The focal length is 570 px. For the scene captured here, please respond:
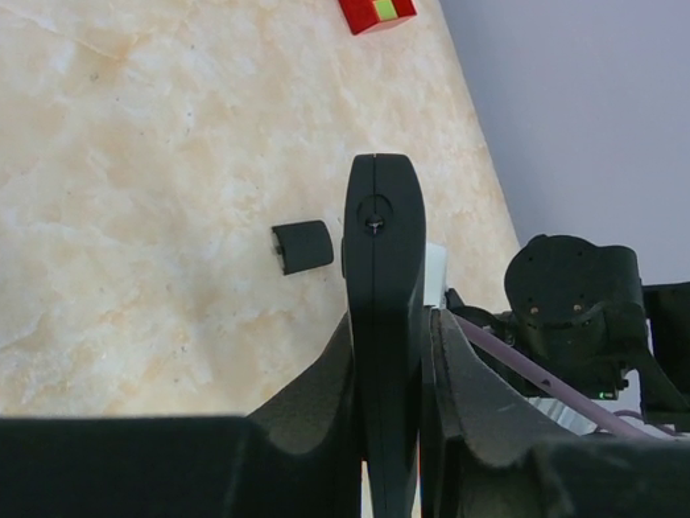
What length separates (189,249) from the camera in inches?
15.08

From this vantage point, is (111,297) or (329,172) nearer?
(111,297)

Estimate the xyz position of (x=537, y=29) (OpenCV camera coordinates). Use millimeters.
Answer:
(266, -315, 754)

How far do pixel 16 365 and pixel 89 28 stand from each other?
0.671 ft

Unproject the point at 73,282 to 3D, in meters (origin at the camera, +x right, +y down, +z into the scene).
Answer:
(-0.145, 0.012, 0.322)

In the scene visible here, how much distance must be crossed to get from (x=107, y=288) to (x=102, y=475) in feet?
1.070

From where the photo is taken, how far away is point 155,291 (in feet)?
1.176

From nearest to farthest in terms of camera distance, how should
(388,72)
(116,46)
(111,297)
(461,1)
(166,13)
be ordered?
(111,297)
(116,46)
(166,13)
(388,72)
(461,1)

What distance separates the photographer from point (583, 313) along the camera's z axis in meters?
0.278

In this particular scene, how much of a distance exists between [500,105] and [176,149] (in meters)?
0.563

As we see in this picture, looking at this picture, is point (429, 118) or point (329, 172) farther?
point (429, 118)

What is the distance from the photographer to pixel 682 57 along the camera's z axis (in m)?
0.663

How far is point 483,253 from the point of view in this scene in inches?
27.96

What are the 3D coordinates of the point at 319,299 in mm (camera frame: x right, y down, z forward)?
(-19, 32, 467)

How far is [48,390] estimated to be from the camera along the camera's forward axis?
30.2 centimetres

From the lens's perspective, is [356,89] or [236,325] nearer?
[236,325]

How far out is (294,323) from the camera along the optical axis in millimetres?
441

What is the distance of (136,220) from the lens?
0.359 meters

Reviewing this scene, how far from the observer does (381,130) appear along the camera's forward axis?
1.937ft

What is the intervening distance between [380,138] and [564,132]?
1.097 feet

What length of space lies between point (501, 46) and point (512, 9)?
5.0cm

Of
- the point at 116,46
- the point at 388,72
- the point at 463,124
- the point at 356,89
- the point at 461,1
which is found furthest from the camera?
the point at 461,1

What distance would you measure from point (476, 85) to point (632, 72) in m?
0.217
